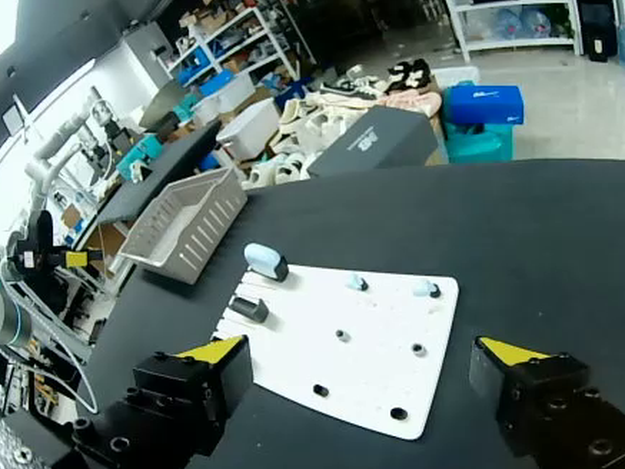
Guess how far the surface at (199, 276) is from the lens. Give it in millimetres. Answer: 529 millimetres
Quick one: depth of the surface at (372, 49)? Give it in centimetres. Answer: 360.9 centimetres
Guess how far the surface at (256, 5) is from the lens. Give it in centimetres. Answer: 267.7 centimetres
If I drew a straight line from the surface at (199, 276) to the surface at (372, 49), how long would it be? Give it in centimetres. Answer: 420.1 centimetres
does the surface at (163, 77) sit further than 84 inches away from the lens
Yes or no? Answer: yes
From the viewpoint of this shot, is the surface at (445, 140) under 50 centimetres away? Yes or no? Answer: no
